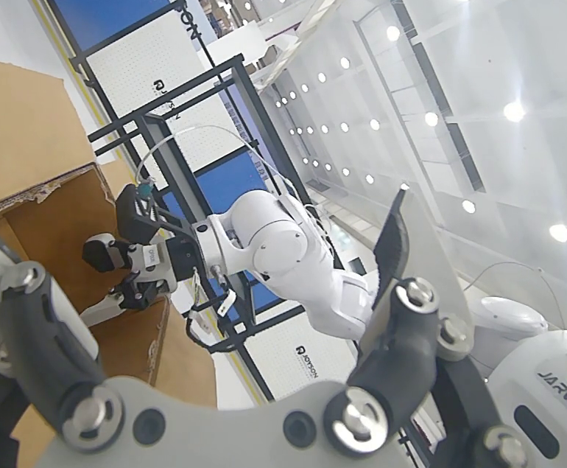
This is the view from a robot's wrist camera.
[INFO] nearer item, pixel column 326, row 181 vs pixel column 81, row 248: pixel column 81, row 248
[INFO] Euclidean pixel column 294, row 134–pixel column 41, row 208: 681 cm
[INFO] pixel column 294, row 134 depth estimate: 695 cm
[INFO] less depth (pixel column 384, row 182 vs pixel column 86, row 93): pixel column 86, row 93
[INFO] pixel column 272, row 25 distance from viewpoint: 554 cm
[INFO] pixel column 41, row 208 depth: 44 cm
